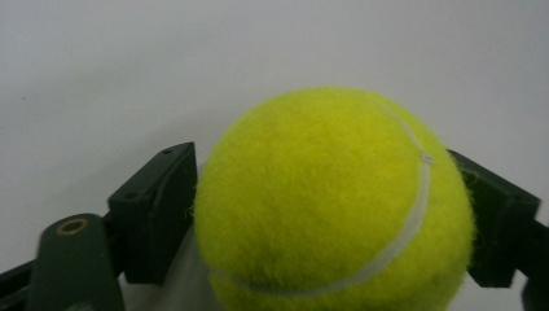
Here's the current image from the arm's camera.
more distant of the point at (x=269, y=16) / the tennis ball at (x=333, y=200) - The point at (x=269, y=16).
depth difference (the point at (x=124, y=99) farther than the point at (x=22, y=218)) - 2 cm.
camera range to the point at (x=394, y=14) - 17 cm.
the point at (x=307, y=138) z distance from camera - 5 cm.
